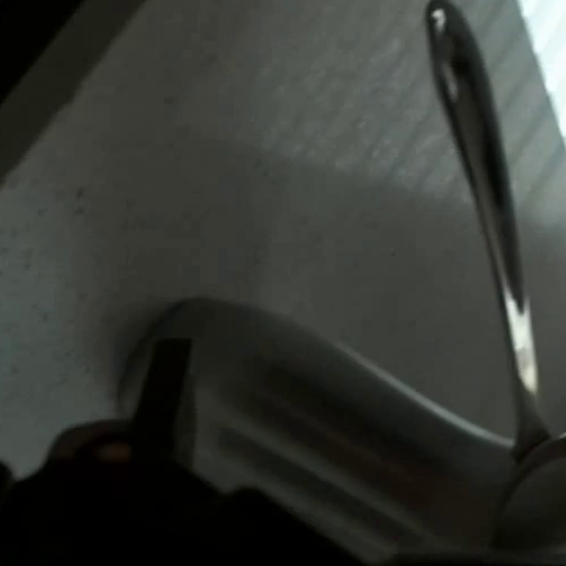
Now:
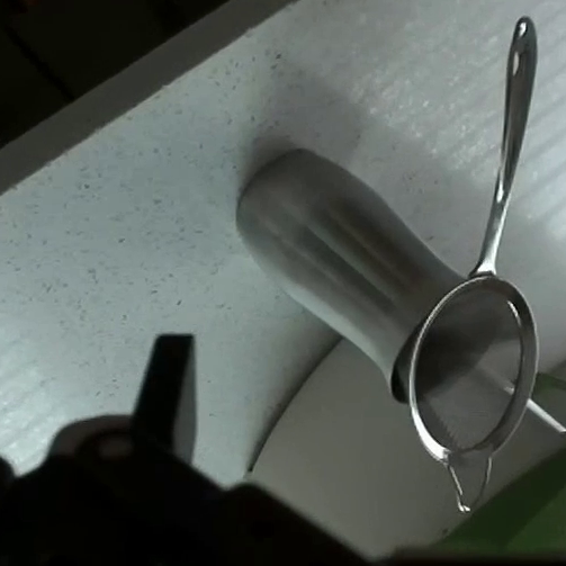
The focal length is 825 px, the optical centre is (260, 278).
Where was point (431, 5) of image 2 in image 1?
[289, 31]
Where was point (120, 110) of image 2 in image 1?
out of view
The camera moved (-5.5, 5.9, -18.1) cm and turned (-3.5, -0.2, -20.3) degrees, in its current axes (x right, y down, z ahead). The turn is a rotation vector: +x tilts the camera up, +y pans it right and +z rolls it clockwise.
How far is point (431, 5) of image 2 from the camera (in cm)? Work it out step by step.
In image 1: (289, 31)
Lens distortion: small
Without the rotation = (289, 31) rotated by (3.5, 0.2, 20.3) degrees = (387, 3)
Parallax in x = 387 - 431 = -44 px
Pixels from centre = 387 - 260 = 127 px
Depth = (focal length × move right - pixels from centre × move ahead) / parallax = (825 × (-5.5) - 127 × (-18.1)) / (-44) = (-4537.5 - (-2298.7)) / (-44) = -2238.8 / (-44) = 50.9 cm
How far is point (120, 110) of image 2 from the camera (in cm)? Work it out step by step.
In image 1: out of view, so can't triangulate
Estimated depth ≈ 43.9 cm
